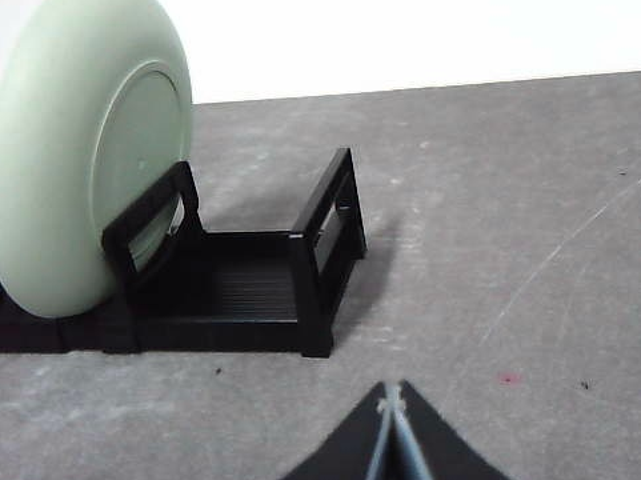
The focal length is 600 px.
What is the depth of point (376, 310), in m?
0.371
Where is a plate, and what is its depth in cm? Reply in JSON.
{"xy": [91, 119], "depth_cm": 28.8}
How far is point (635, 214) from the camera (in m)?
0.430
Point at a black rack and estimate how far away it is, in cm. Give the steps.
Location: (220, 290)
Edges: (161, 176), (161, 350)
Span in pixels = 350 - 176 = 174 px
Actual span ≈ 11.1 cm
Depth = focal length × actual span / span in pixels = 600 × 11.1 / 174 = 38.3 cm
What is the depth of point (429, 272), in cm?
39.9
